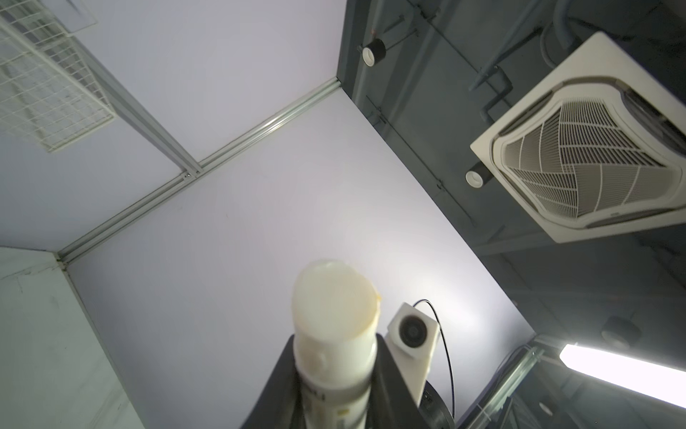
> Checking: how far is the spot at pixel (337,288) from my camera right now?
7.0cm.
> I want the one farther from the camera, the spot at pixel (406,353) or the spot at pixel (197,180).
The spot at pixel (197,180).
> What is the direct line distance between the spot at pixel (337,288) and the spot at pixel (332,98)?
90.8cm.
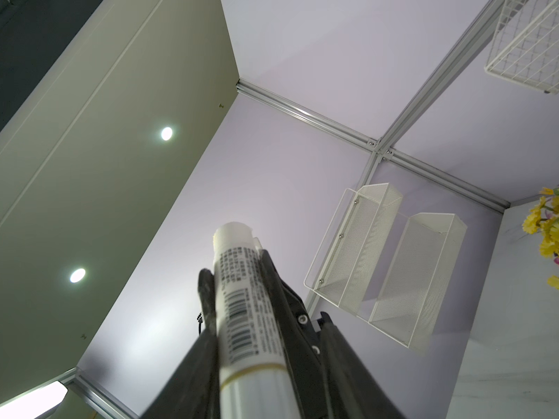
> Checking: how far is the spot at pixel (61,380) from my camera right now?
61.5cm.
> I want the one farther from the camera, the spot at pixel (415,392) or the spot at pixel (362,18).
The spot at pixel (415,392).
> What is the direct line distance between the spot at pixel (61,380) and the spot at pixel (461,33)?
118.0cm.
